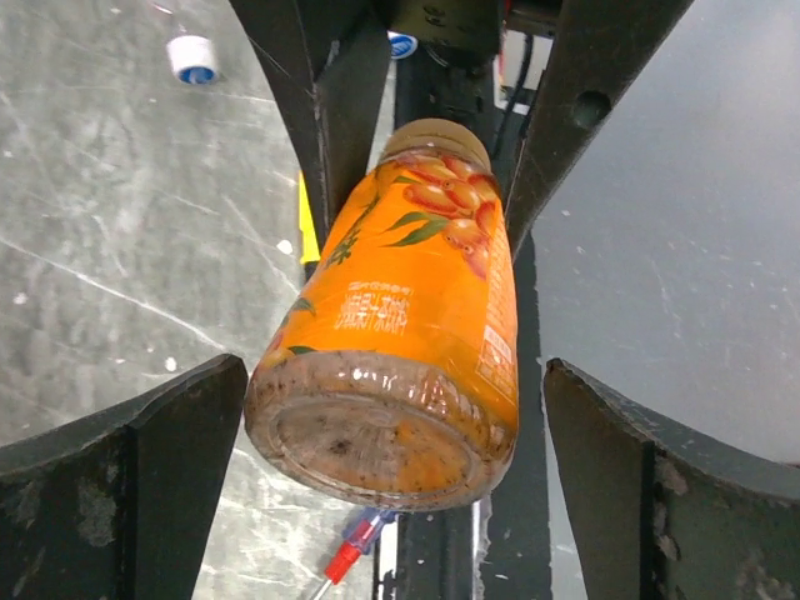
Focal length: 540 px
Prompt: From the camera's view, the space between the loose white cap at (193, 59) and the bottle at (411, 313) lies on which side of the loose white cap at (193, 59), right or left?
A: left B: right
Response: B

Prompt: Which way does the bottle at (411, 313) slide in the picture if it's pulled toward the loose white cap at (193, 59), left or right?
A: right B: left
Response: B

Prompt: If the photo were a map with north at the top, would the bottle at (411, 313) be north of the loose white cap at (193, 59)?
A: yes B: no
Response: B

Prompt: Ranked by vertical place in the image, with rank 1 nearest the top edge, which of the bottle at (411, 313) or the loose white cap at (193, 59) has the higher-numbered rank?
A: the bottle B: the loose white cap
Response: A

